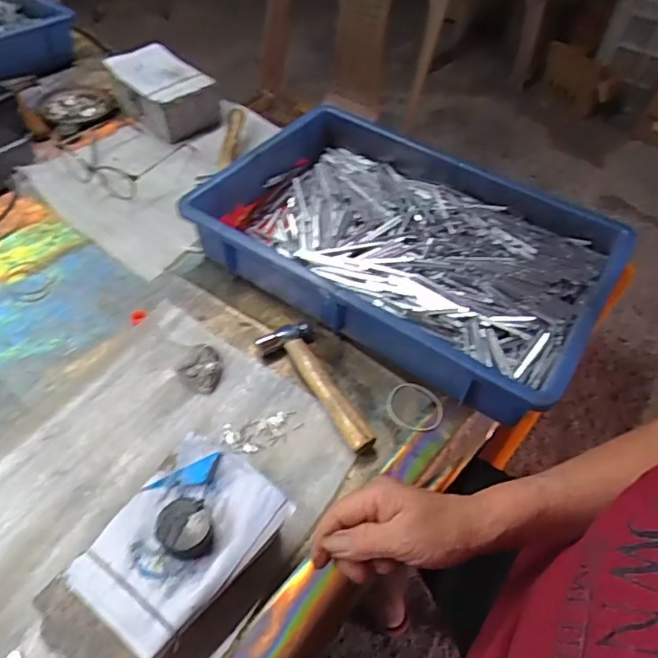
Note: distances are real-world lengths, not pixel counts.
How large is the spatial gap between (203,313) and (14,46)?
57.1 cm

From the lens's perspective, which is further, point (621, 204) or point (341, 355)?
point (621, 204)

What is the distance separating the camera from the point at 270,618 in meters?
0.39

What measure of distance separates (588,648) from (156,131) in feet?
2.51

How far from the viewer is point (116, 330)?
54.7 cm

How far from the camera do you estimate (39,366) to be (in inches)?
20.32

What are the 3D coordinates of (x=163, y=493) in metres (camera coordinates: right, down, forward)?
(-0.125, 0.125, 0.401)

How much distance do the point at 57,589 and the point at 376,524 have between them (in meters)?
0.22

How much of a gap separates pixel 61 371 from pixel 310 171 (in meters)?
0.38

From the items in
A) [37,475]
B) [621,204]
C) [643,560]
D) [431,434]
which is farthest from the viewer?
[621,204]

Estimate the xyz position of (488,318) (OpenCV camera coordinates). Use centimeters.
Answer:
(16.0, -1.0, 52.8)

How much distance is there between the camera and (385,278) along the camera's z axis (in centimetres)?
56.7

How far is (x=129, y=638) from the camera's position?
1.119 feet

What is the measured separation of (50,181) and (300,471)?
48.7cm

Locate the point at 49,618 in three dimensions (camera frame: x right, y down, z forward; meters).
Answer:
(-0.183, 0.189, 0.346)

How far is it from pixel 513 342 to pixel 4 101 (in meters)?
0.66

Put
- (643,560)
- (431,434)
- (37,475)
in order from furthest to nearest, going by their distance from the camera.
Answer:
(431,434) → (37,475) → (643,560)

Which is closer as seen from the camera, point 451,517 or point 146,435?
point 451,517

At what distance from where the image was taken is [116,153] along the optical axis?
2.418ft

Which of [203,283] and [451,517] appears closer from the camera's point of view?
[451,517]

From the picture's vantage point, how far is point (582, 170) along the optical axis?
4.845 feet

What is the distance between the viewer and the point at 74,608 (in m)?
0.35

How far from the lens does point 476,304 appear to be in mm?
536
